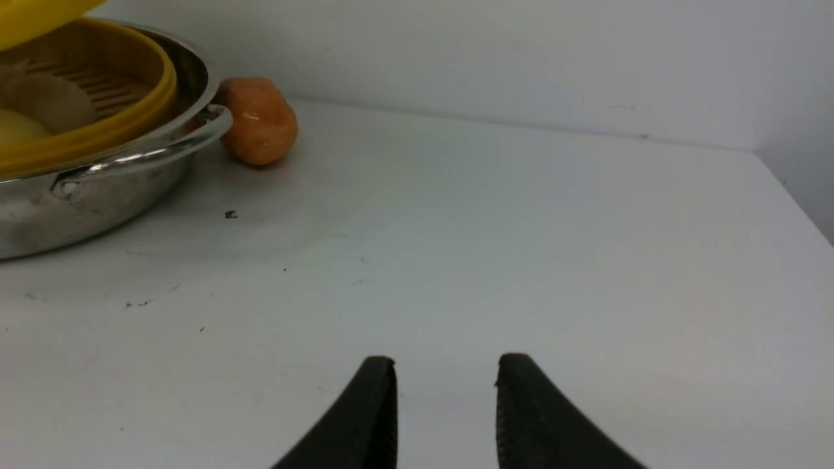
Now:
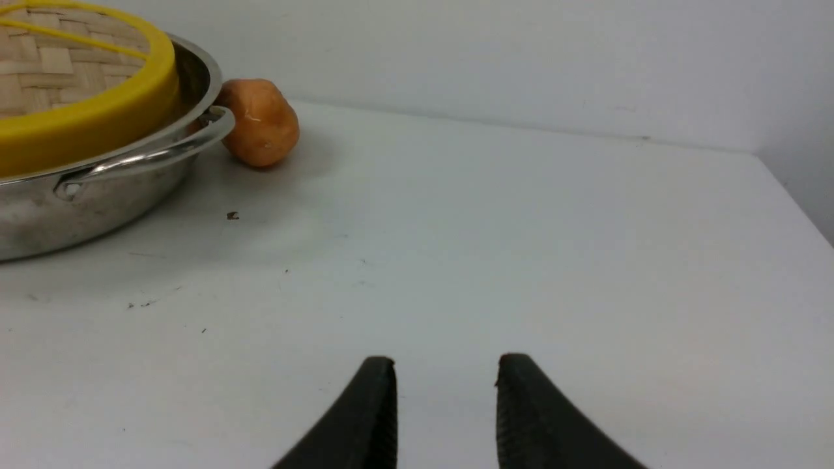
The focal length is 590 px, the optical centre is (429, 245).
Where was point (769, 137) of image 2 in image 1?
[768, 135]
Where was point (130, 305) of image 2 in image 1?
[128, 304]
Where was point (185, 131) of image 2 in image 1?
[182, 130]
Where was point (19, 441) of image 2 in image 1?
[15, 441]
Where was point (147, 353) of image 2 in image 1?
[144, 352]
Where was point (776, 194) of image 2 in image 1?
[776, 193]
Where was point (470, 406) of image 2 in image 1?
[467, 405]
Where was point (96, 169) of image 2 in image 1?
[93, 168]
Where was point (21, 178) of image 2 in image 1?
[17, 177]
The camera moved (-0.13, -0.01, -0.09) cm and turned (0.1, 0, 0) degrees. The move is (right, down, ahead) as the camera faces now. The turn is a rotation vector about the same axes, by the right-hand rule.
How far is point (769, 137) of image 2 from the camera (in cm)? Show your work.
Match in image 1: (768, 135)
Lens distortion: small
Without the rotation = (768, 135) rotated by (-0.1, 0, 0) degrees = (768, 136)
Shift in x = 768 − 769 = -1 px, too small to triangulate
Depth by eye ≈ 55.5 cm
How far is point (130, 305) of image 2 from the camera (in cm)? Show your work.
Match in image 1: (128, 304)
Lens distortion: small
Without the rotation = (128, 304) rotated by (-0.1, 0, 0) degrees = (128, 305)
Shift in x = 128 − 130 = -2 px, too small to triangulate
Depth by eye ≈ 34.1 cm
